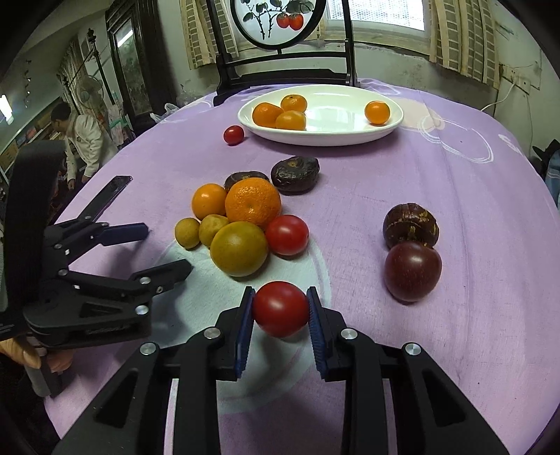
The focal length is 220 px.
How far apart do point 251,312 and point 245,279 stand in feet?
0.168

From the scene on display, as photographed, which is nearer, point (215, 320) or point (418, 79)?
point (215, 320)

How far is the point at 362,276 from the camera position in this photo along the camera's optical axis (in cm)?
14.0

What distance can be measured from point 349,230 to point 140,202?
257 millimetres

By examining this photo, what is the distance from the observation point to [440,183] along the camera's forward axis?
0.601 ft

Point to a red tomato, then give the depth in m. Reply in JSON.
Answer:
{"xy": [280, 308], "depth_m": 0.099}

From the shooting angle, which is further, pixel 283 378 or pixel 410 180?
pixel 410 180

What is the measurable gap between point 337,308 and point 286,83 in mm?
528

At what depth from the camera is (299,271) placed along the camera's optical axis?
0.498 feet

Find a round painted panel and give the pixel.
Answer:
(280,21)

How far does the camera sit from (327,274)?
0.146 m

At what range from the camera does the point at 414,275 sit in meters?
0.105

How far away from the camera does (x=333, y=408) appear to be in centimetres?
9.1

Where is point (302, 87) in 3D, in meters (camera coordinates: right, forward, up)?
(0.042, 0.357, 0.304)

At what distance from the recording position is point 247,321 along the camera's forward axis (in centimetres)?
9.1

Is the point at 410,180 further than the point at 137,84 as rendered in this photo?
No

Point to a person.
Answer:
(82,139)

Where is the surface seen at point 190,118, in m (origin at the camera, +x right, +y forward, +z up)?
(-0.216, 0.421, 0.284)

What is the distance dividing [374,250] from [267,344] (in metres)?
0.101

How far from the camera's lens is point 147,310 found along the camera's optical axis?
0.315ft
